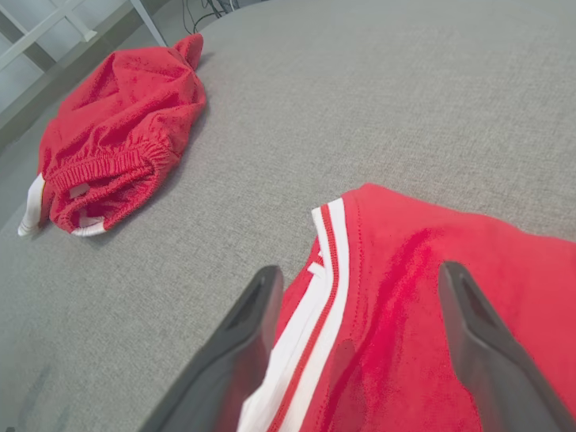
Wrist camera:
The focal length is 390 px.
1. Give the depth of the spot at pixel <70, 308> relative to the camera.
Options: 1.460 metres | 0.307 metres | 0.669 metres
0.307 metres
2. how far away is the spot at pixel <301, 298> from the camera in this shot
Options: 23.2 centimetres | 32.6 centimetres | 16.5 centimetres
16.5 centimetres
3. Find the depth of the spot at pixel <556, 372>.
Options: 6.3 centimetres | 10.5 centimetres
10.5 centimetres
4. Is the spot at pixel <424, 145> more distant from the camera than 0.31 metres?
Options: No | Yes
No
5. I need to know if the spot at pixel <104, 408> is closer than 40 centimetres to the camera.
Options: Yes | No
Yes
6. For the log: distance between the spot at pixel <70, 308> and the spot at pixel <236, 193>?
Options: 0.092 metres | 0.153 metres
0.153 metres
